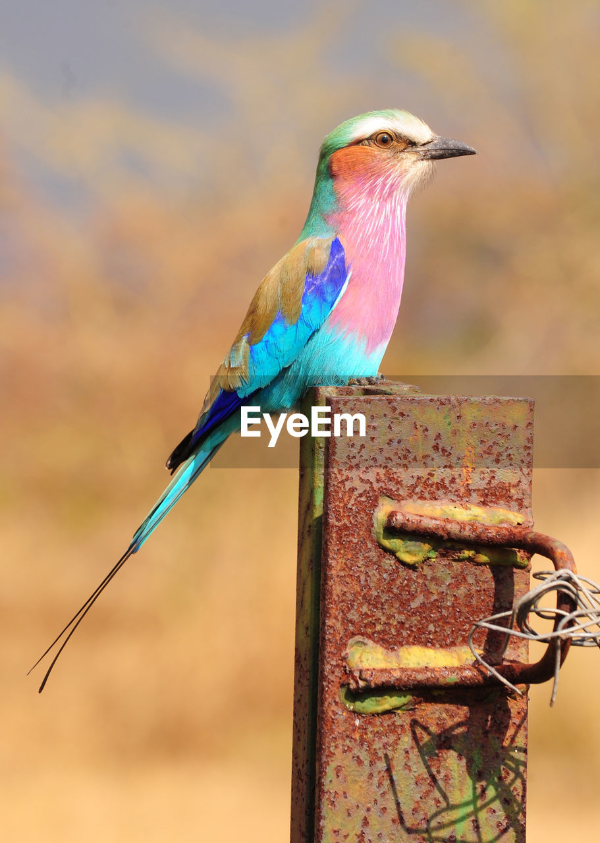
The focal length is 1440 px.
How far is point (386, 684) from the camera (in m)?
0.537
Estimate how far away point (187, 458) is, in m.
0.814
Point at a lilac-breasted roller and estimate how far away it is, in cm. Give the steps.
Pixel: (314, 294)
Opposite edges: (41, 686), (424, 126)
Span in the image = sqrt((424 - 41)^2 + (686 - 126)^2) = 678 px
Actual span: about 38.0 cm
Depth = focal length * actual span / span in the image = 1440 * 38.0 / 678 = 80.7 cm
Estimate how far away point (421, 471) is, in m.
0.548
